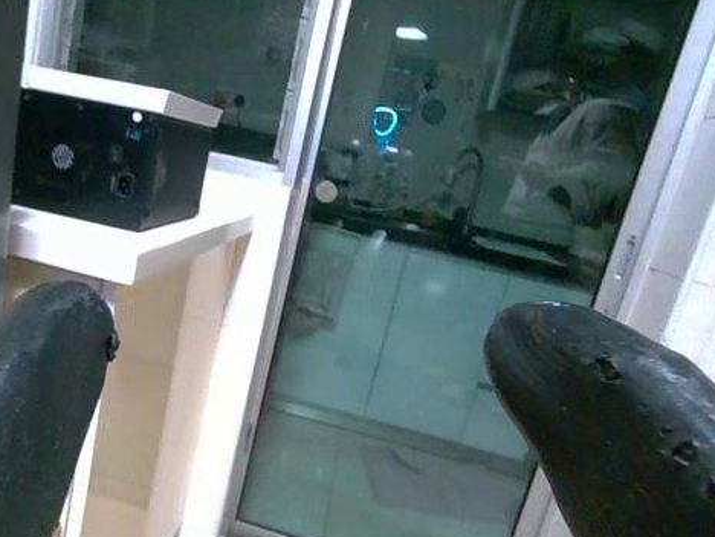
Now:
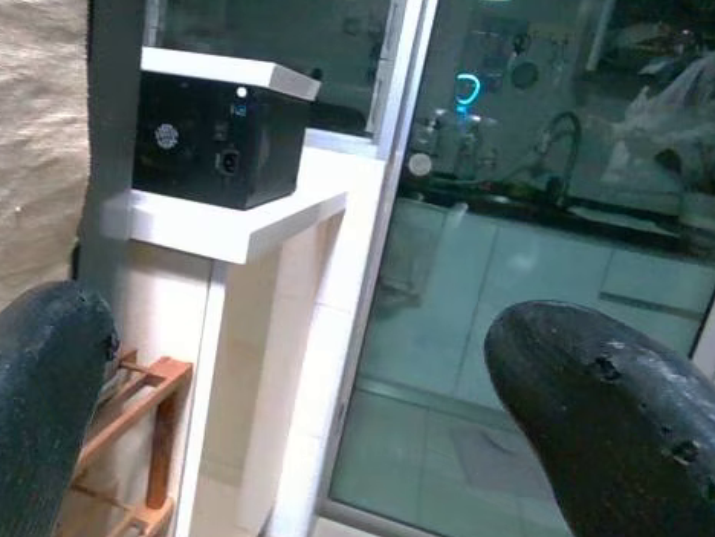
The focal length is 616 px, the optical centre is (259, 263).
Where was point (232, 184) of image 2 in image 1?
[126, 206]
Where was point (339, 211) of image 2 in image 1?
[245, 235]
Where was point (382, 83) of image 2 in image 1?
[289, 113]
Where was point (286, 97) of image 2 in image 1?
[184, 123]
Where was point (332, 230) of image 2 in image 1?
[239, 252]
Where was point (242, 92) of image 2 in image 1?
[137, 117]
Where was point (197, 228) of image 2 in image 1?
[88, 248]
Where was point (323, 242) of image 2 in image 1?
[230, 264]
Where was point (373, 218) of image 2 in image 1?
[280, 241]
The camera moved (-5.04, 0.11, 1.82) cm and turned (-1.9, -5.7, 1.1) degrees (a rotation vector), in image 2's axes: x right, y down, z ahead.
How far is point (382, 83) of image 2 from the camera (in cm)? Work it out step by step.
In image 1: (289, 113)
Lens distortion: small
Without the rotation = (289, 113) rotated by (1.9, 5.7, -1.1) degrees = (348, 88)
Shift in x = 348 - 382 = -34 px
Pixels from centre = 348 - 259 = 89 px
Depth = (focal length * move right - pixels from centre * move ahead) / shift = (616 * (-5.04) - 89 * 1.82) / (-34) = (-3104.64 - 161.98) / (-34) = -3266.62 / (-34) = 96.1 cm
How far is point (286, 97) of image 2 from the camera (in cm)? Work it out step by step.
In image 1: (184, 123)
Lens distortion: small
Without the rotation = (184, 123) rotated by (1.9, 5.7, -1.1) degrees = (242, 103)
Shift in x = 242 - 286 = -44 px
Pixels from centre = 242 - 259 = -17 px
Depth = (focal length * move right - pixels from centre * move ahead) / shift = (616 * (-5.04) - (-17) * 1.82) / (-44) = (-3104.64 - (-30.94)) / (-44) = -3073.7 / (-44) = 69.9 cm
